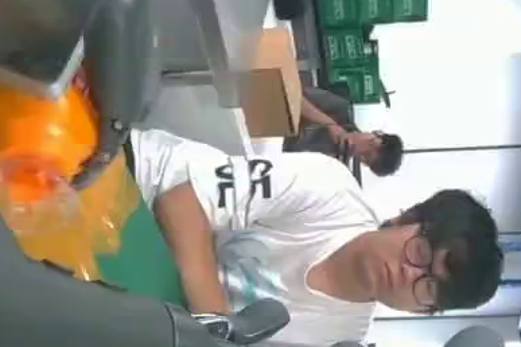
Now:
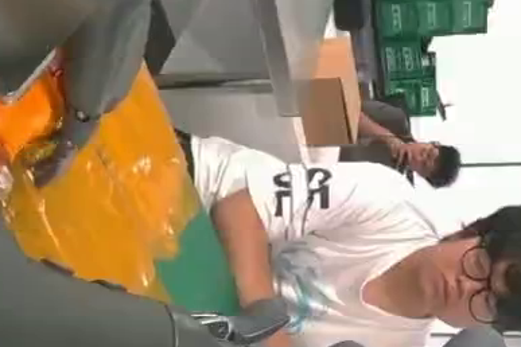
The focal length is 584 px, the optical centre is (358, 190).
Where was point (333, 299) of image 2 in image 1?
[278, 286]
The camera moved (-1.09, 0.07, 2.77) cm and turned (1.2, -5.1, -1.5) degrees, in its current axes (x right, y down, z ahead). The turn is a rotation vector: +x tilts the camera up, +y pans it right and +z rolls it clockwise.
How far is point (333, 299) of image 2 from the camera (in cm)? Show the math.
Same point in image 1: (278, 286)
Lens distortion: small
With the camera's turn undone = (278, 286) rotated by (-1.2, 5.1, 1.5) degrees = (328, 296)
Disparity in x = 328 - 333 = -5 px, too small to triangulate
Depth by eye ~ 108.7 cm
